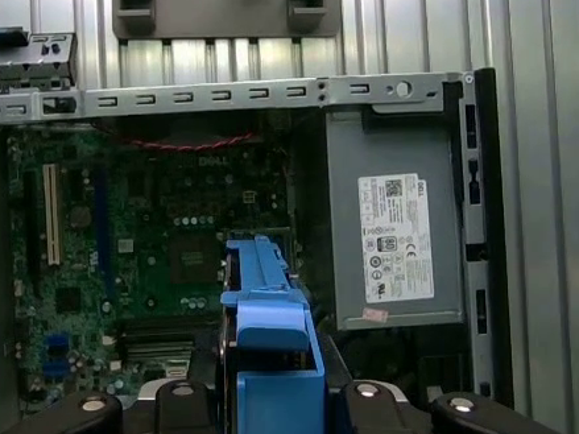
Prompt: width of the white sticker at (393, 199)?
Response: Around 42 millimeters.

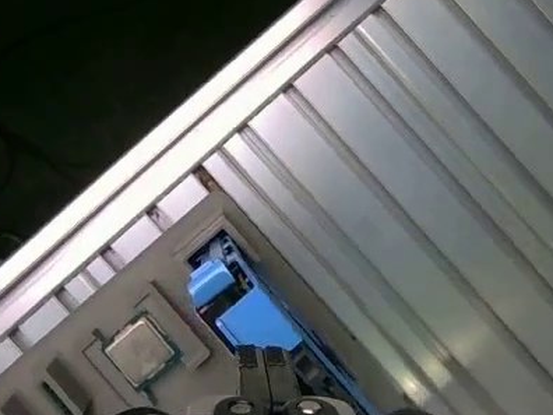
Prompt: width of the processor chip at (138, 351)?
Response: Around 34 millimeters.

